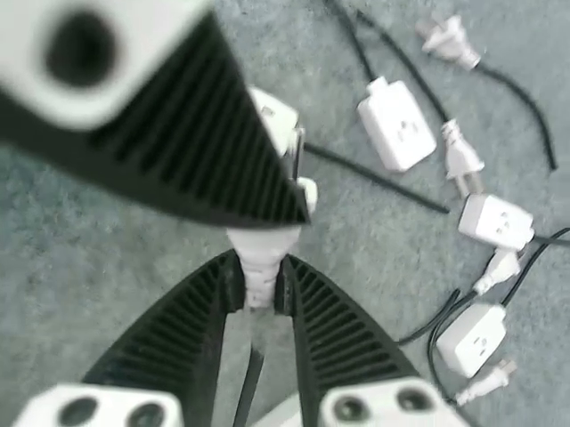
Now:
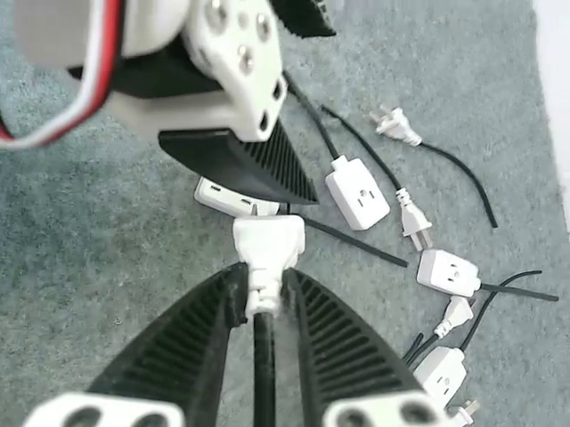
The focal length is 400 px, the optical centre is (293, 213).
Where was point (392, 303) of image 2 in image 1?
[427, 254]
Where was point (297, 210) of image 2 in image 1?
[322, 143]
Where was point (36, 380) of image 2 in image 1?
[17, 334]
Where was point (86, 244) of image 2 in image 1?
[62, 180]
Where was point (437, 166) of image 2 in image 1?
[493, 95]
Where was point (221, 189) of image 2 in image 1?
hidden
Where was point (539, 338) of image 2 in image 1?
out of view
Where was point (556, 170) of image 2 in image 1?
out of view
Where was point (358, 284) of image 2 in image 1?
[390, 233]
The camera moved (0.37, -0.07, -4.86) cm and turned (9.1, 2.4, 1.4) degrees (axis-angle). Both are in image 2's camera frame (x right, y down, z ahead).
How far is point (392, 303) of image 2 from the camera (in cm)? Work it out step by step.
Same point in image 1: (427, 254)
Lens distortion: small
Corrected for the turn = (427, 254) rotated by (-9.1, -2.4, -1.4) degrees = (414, 316)
Shift in x = 414 - 392 = 22 px
Pixels from centre = 414 - 293 = 121 px
Depth = (focal length * move right - pixels from centre * move ahead) / shift = (400 * 0.37 - 121 * (-4.86)) / 22 = (148 - (-588.06)) / 22 = 736.06 / 22 = 33.5 cm
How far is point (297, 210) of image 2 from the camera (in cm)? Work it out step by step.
Same point in image 1: (322, 143)
Lens distortion: small
Corrected for the turn = (322, 143) rotated by (-9.1, -2.4, -1.4) degrees = (304, 207)
Shift in x = 304 - 297 = 7 px, too small to triangulate
Estimated depth ~ 30.3 cm
